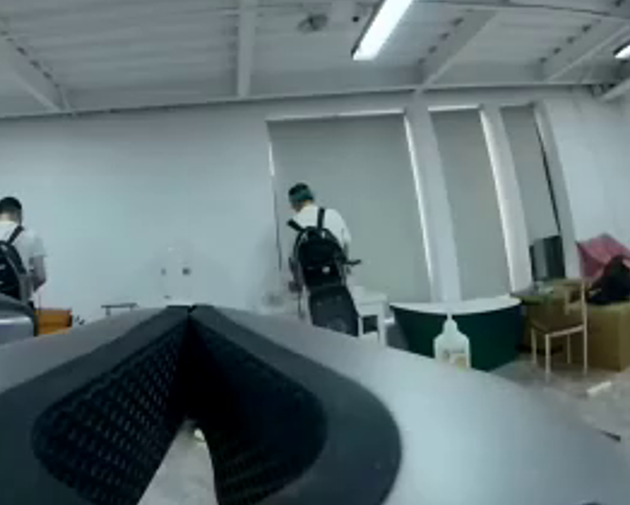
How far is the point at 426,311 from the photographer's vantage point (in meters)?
3.17

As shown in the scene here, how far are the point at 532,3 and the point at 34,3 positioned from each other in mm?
3685

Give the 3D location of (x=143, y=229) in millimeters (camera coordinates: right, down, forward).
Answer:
(-1521, -142, 3072)

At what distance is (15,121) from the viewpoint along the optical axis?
2.66 metres

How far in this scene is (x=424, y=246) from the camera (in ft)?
12.72

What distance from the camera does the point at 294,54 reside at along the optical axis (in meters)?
2.81

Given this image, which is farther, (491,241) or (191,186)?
(491,241)

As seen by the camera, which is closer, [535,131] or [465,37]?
[465,37]

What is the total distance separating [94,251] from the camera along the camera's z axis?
2.96m

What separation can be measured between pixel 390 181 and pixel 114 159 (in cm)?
275.3

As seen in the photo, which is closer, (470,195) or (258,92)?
(258,92)

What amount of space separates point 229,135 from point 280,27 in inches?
47.81

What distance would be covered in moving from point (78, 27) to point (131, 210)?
171.1 centimetres

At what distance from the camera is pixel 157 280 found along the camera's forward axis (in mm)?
3127

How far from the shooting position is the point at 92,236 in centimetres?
294.9

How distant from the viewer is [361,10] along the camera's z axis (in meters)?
2.00

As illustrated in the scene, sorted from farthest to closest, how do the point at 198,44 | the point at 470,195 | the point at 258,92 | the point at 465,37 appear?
the point at 470,195 → the point at 258,92 → the point at 465,37 → the point at 198,44

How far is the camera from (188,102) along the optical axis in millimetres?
2944

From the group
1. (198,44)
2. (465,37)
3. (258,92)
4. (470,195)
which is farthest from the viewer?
(470,195)

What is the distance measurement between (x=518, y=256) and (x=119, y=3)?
4391 mm

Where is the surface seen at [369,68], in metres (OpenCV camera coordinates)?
(0.610, -1.739, 3.329)

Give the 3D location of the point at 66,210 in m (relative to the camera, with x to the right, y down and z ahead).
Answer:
(-2.258, -0.259, 2.862)

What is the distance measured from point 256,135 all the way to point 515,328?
2908mm
